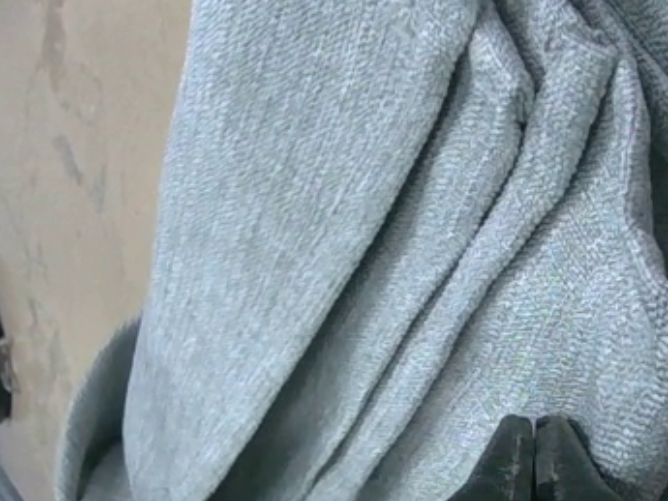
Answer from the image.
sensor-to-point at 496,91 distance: 5.4 inches
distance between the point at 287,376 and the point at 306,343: 0.4 inches
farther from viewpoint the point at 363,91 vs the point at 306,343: the point at 306,343
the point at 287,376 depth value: 7.7 inches
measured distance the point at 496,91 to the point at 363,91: 1.3 inches
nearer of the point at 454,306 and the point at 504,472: the point at 504,472
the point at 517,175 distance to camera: 5.5 inches
